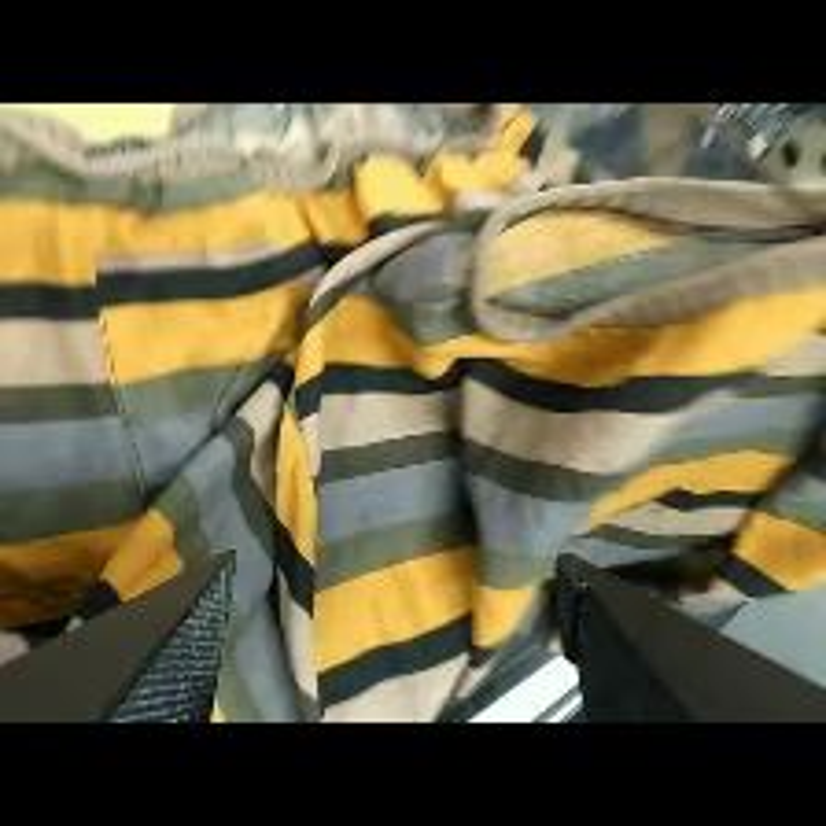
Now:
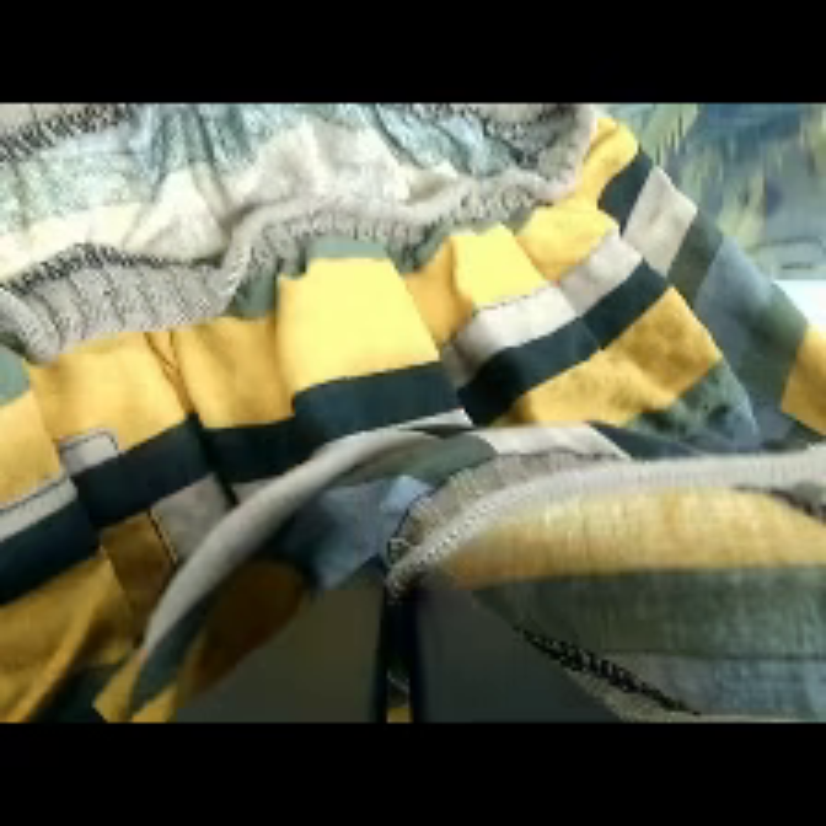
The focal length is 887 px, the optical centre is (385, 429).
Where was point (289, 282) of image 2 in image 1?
[358, 170]
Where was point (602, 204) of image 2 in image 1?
[521, 154]
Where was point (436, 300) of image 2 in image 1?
[433, 192]
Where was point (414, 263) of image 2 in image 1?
[420, 173]
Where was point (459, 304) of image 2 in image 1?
[446, 193]
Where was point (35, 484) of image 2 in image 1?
[247, 254]
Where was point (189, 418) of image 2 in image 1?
[311, 239]
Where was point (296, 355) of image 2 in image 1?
[367, 205]
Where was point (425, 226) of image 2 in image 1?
[423, 154]
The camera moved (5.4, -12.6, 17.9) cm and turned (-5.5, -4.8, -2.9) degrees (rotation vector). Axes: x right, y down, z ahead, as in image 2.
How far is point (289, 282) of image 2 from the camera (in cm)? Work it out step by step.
Same point in image 1: (358, 170)
Lens distortion: small
Corrected for the turn = (358, 170) rotated by (5.5, 4.8, 2.9) degrees = (449, 75)
Shift in y = 75 − 282 = -207 px
Pixels from centre = 75 − 429 = -354 px
Depth = (focal length × move down − pixels from centre × move ahead) ÷ shift = (887 × (-12.6) − (-354) × 17.9) ÷ (-207) = (-11176.2 − (-6336.6)) ÷ (-207) = -4839.6 ÷ (-207) = 23.4 cm
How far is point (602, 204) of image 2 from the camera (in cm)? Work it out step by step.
Same point in image 1: (521, 154)
Lens distortion: small
Corrected for the turn = (521, 154) rotated by (5.5, 4.8, 2.9) degrees = (621, 61)
Shift in y = 61 − 204 = -143 px
Pixels from centre = 61 − 429 = -368 px
Depth = (focal length × move down − pixels from centre × move ahead) ÷ shift = (887 × (-12.6) − (-368) × 17.9) ÷ (-143) = (-11176.2 − (-6587.2)) ÷ (-143) = -4589 ÷ (-143) = 32.1 cm
